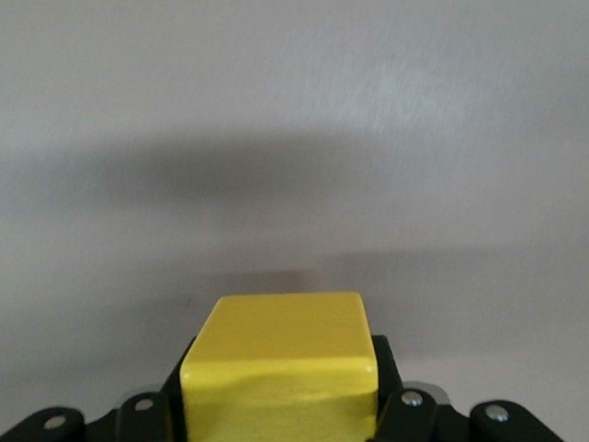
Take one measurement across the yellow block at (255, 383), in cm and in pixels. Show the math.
True size ≈ 4.8 cm
Edge pixels: (181, 383), (377, 383)
Size in pixels = 377 - 181 = 196 px
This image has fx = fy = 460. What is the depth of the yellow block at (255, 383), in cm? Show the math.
Distance from the camera = focal length · true size / size in pixels = 460 · 4.8 / 196 = 11.3 cm
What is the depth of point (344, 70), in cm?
19.4
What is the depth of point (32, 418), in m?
0.107
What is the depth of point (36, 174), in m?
0.196
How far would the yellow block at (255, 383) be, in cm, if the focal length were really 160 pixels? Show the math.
Distance from the camera = focal length · true size / size in pixels = 160 · 4.8 / 196 = 3.9 cm
